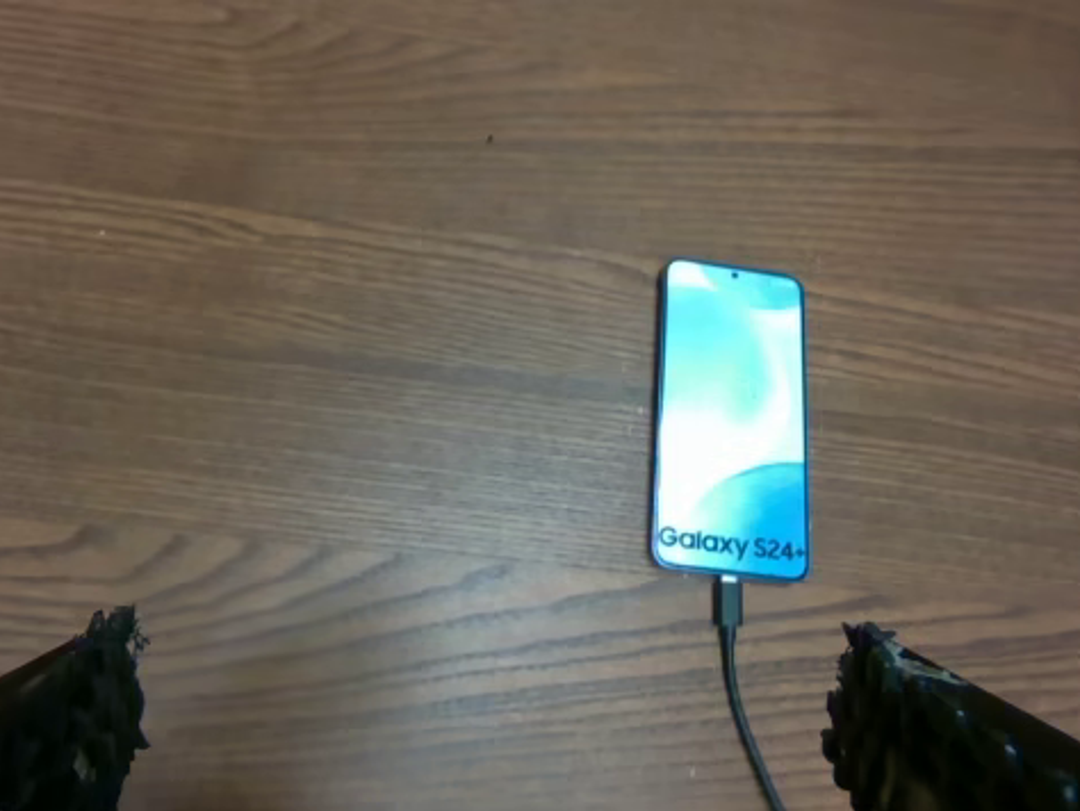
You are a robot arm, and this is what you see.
The phone: how wide? [millimeters] Tell me briefly.
Answer: 74 mm
If you measured the phone with a tape, what would you get along its longest side? [millimeters] Tell me briefly.
Answer: Around 156 mm long.
Say the depth of the phone. [millimeters] Tell me briefly.
Answer: Close to 351 mm.
